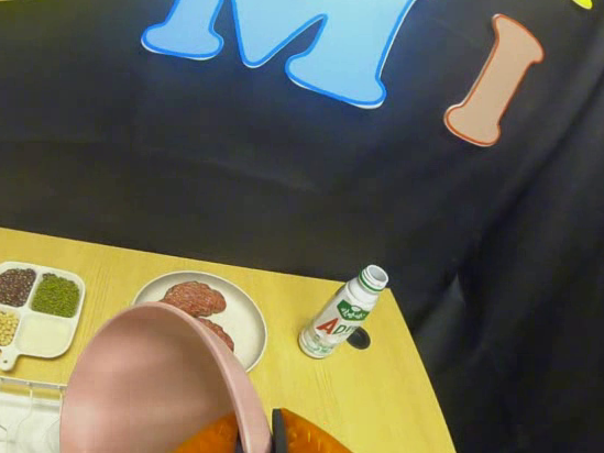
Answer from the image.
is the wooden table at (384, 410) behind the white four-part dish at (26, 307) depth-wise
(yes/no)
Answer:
yes
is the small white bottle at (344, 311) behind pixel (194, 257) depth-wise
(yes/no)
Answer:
no
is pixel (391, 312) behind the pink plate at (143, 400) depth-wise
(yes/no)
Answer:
yes
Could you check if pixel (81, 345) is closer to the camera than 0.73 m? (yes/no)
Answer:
yes
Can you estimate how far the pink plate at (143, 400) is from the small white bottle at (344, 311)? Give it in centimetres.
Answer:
32.3
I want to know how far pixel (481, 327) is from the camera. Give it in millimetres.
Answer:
809
